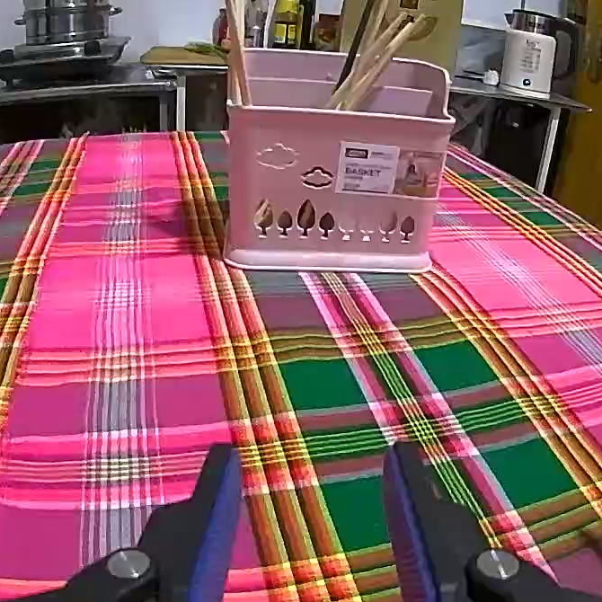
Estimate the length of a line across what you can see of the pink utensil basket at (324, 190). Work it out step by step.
True span ~ 13.8 cm
Opposite edges: (229, 159), (444, 165)
Apparent span = sqrt((444 - 229)**2 + (165 - 159)**2) = 215 px
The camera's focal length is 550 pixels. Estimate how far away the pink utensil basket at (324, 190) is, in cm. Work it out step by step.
Depth = focal length * true span / apparent span = 550 * 13.8 / 215 = 35.3 cm
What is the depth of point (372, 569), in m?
0.183
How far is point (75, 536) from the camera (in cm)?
18.0
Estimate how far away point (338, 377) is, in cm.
27.6
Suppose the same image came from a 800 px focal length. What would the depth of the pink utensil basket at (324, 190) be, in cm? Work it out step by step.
Depth = focal length * true span / apparent span = 800 * 13.8 / 215 = 51.3 cm
